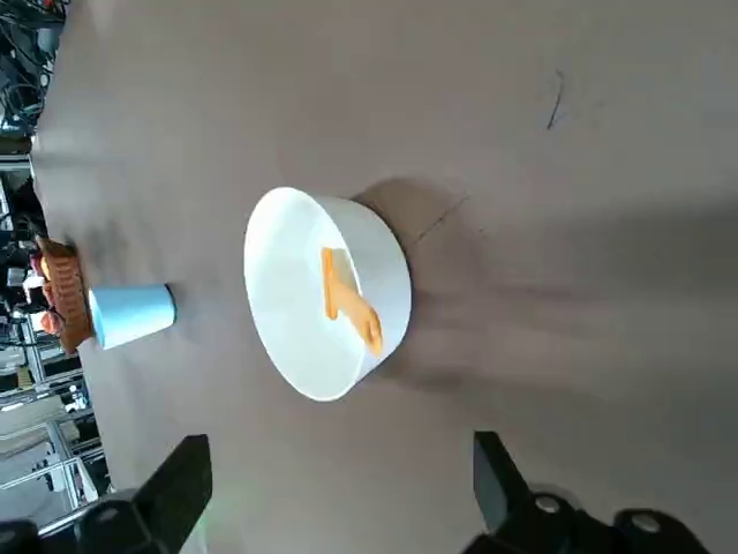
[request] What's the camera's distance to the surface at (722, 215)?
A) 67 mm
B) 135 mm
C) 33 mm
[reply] B
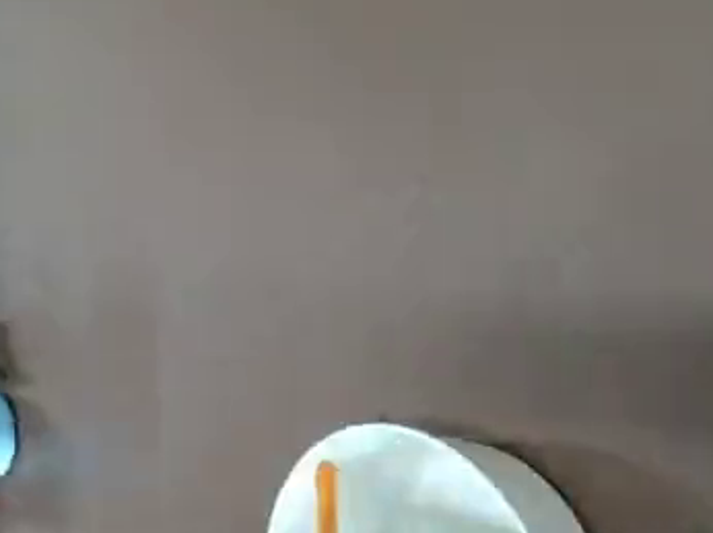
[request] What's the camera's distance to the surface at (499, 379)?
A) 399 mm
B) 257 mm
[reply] B
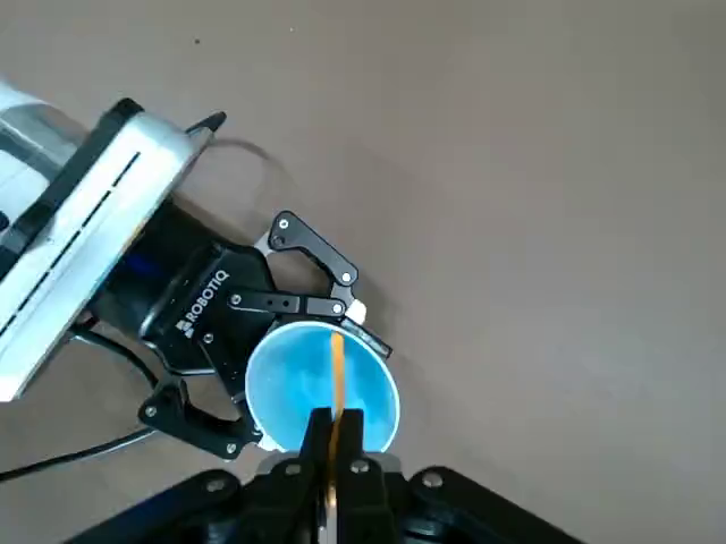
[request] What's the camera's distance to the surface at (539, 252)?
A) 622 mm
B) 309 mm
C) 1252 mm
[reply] B
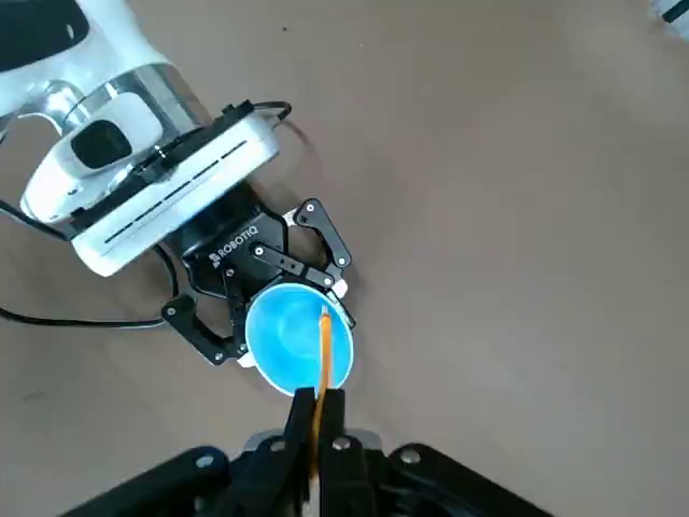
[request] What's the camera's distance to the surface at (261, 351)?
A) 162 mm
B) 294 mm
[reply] B
